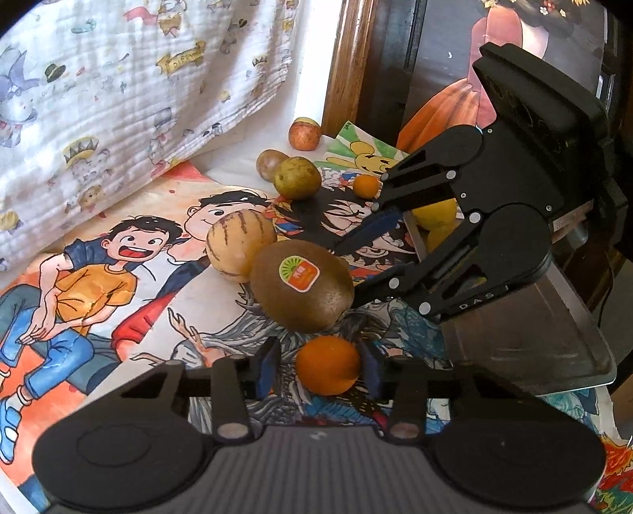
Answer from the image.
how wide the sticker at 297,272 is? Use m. ~0.021 m
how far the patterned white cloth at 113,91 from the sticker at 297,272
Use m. ~0.213 m
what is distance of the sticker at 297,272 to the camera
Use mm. ~156 mm
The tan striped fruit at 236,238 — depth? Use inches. ~7.2 in
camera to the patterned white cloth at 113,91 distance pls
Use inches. ~6.2 in
